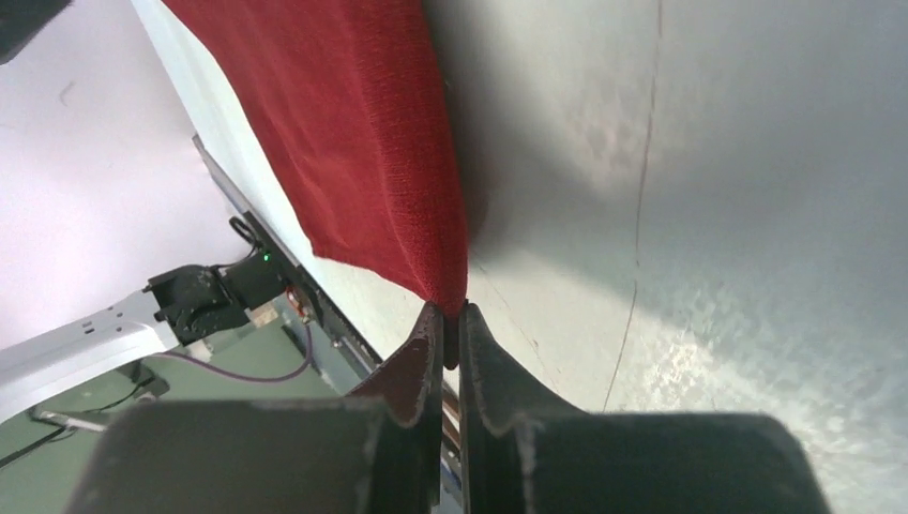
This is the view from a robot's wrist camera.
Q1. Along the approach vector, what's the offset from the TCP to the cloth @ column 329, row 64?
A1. It's 9.0 centimeters.

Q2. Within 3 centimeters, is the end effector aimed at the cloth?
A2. No.

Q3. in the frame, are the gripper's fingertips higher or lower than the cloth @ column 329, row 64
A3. In the frame, the gripper's fingertips appear lower than the cloth @ column 329, row 64.

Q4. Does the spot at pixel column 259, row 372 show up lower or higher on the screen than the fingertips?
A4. In the picture, the spot at pixel column 259, row 372 appears lower than the fingertips.

